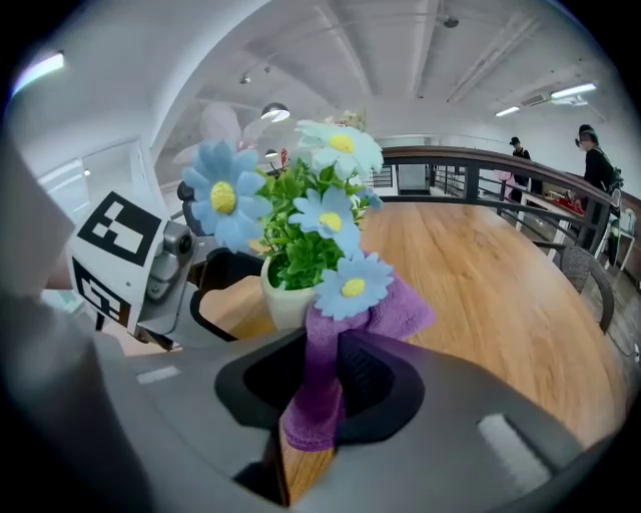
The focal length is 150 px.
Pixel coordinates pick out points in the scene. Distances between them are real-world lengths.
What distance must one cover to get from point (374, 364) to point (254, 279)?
0.27 metres

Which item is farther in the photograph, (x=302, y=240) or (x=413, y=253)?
(x=413, y=253)

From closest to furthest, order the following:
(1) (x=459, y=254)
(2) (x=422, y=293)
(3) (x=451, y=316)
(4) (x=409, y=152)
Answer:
(3) (x=451, y=316) < (2) (x=422, y=293) < (1) (x=459, y=254) < (4) (x=409, y=152)

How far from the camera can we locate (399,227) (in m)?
0.36

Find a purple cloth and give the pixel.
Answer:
(318, 401)

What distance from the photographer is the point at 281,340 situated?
7.7 centimetres

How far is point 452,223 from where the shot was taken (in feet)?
1.08

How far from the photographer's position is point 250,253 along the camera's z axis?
0.18m

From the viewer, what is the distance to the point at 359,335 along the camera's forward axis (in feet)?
0.28

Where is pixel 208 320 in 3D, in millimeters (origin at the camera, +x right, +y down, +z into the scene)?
(-182, 106, 195)

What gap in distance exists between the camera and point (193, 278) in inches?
5.03

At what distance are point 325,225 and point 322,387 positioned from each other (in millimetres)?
114

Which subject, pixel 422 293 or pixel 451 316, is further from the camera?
pixel 422 293

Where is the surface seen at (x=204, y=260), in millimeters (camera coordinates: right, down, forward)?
(-122, 7, 132)

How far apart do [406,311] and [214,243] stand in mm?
200

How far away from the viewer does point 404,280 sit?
0.670 ft

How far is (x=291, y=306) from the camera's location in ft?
0.33

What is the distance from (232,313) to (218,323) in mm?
27

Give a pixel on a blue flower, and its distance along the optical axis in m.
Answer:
[351, 285], 0.094 m
